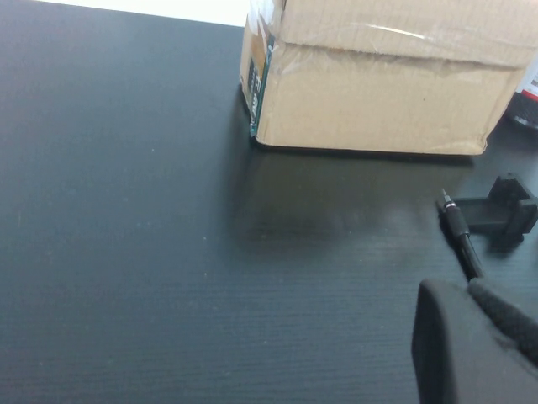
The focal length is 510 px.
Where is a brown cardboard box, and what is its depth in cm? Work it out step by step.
Location: (378, 93)
Edges: (239, 77), (522, 77)
Size in the image = 522 - 239 = 283 px
Physical size ≈ 22.8 cm
Distance from the camera = focal length * physical size / size in the image = 510 * 22.8 / 283 = 41.1 cm
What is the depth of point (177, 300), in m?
0.276
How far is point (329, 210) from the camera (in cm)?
35.8
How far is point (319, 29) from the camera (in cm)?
33.7
